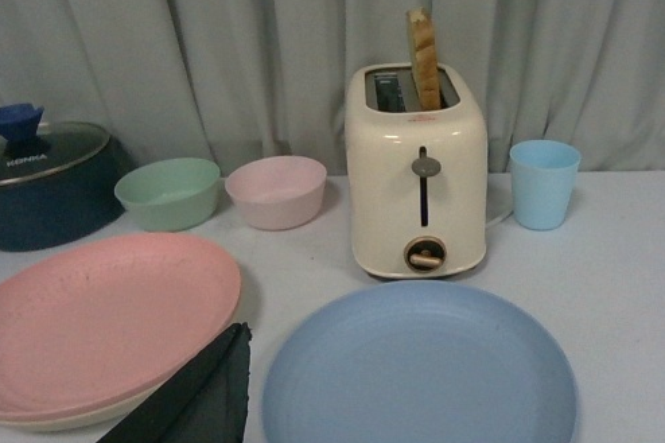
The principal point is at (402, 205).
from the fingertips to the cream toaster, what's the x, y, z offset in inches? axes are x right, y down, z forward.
(0.1, -2.3, 13.5)
